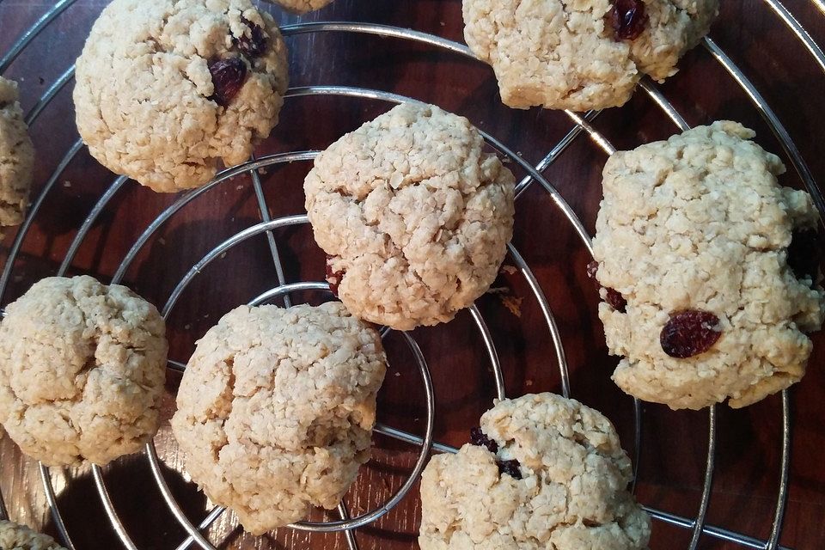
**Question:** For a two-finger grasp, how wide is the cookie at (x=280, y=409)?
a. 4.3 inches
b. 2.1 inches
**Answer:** b. 2.1 inches

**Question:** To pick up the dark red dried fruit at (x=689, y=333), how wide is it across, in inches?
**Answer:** 0.4 inches

